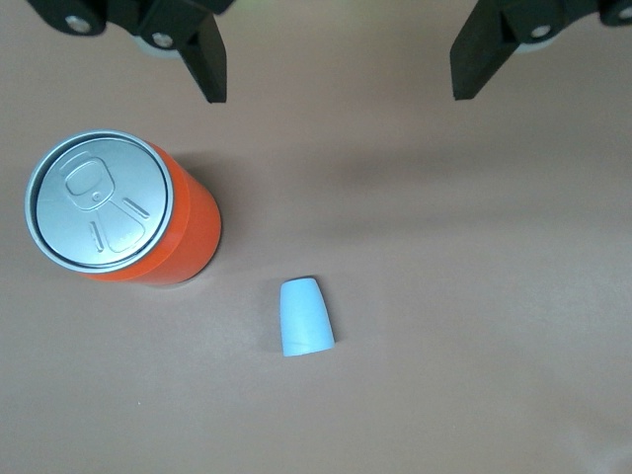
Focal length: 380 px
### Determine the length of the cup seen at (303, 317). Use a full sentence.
Taking its longest dimension, the cup seen at (303, 317) measures about 10.5 cm.

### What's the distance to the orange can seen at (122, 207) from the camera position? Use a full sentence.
The orange can seen at (122, 207) appears at a camera distance of 42.4 cm.

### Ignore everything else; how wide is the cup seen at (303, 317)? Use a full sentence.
The breadth of the cup seen at (303, 317) is about 6.8 cm.

